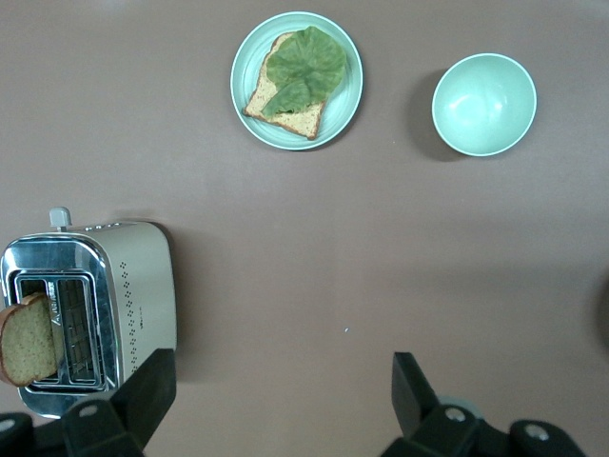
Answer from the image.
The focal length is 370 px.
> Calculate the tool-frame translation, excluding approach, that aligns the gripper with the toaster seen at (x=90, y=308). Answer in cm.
The gripper should go 26.6 centimeters left and 6.1 centimeters down.
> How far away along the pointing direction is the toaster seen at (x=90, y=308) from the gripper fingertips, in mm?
It's 296 millimeters.
